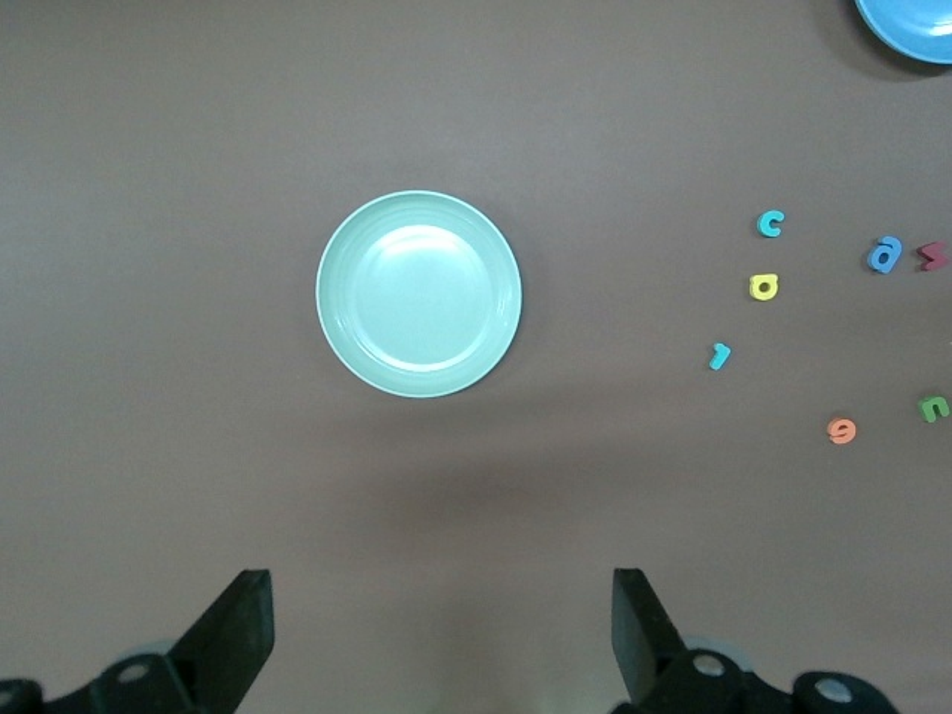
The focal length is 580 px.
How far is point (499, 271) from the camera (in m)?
0.556
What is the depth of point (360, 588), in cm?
62.7
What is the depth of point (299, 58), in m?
0.538
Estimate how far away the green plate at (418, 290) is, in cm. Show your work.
Physical size: about 19.7 cm
Edges: (345, 221), (491, 367)
Size in pixels = sqrt((491 - 345)^2 + (367 - 221)^2) = 206 px
Depth = focal length * physical size / size in pixels = 580 * 19.7 / 206 = 55.5 cm
